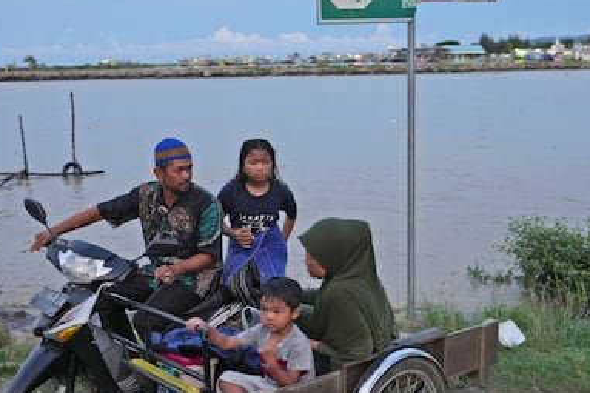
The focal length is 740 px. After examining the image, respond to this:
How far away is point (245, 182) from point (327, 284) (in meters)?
1.42

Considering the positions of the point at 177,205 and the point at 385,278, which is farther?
the point at 385,278

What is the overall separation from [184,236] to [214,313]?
17.8 inches

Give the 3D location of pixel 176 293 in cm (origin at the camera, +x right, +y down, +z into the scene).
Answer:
(-62, 51, 384)

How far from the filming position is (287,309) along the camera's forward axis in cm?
323

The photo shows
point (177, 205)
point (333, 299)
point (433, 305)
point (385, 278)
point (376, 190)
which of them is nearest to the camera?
point (333, 299)

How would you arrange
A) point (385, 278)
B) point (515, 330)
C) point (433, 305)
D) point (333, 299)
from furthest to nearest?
1. point (385, 278)
2. point (433, 305)
3. point (515, 330)
4. point (333, 299)

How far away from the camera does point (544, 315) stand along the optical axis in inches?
226

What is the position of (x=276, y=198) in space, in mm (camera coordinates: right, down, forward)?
(-120, 11, 4734)

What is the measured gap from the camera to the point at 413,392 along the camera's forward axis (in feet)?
12.1

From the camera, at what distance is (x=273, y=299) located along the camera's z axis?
3.23 meters

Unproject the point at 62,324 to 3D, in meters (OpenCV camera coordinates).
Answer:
(-1.09, 0.60, 3.42)

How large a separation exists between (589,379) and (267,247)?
84.3 inches

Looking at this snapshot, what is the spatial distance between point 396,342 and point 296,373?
23.4 inches

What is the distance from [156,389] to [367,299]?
1159 mm

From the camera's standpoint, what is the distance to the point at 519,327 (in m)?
5.70

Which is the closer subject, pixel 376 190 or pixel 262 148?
pixel 262 148

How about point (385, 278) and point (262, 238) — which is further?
point (385, 278)

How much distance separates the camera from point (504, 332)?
5.37 m

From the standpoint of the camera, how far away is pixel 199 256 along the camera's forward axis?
391 centimetres

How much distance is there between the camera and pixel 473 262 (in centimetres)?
1183

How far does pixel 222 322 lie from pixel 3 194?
1868cm

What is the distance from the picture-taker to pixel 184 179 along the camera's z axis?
12.9 feet
